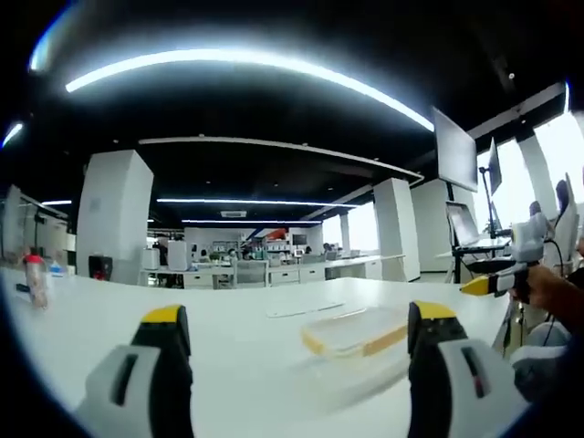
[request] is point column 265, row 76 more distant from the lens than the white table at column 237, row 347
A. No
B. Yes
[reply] B
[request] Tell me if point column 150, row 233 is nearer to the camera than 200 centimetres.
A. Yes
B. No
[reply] B
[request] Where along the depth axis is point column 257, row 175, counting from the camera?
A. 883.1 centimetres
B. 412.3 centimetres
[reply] B
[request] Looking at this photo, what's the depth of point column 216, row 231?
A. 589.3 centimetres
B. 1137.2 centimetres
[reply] A
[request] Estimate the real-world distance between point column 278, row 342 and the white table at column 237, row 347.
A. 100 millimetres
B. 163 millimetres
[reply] A
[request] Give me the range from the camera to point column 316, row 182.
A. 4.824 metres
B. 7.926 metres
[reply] A
